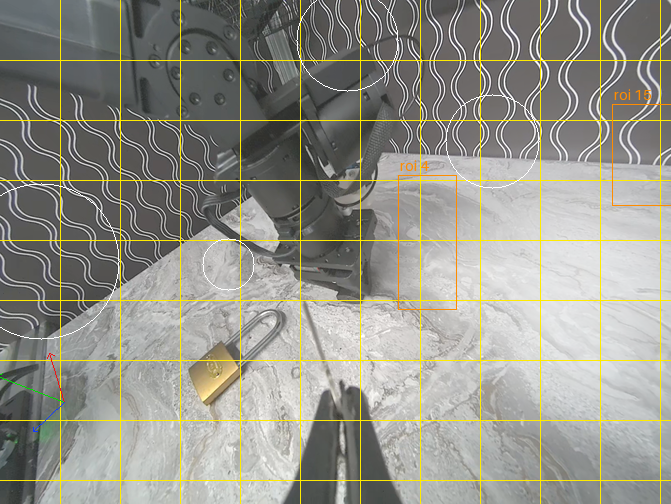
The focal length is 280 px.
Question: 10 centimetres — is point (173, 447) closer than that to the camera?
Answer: No.

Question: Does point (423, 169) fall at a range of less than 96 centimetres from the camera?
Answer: Yes.

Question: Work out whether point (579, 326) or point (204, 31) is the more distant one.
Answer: Point (579, 326).

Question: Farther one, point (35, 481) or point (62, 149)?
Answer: Point (62, 149).

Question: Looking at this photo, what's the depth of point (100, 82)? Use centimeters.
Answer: 14.7 centimetres.

